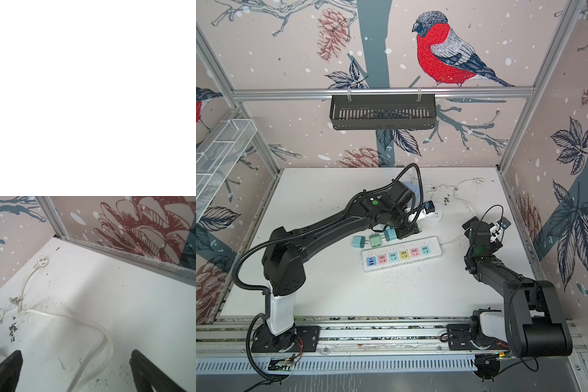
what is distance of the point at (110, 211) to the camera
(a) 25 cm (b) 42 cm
a
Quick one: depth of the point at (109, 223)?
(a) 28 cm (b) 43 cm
a
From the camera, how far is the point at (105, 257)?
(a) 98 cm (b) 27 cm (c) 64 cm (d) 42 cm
b
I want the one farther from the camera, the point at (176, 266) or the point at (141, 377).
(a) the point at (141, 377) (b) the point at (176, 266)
b
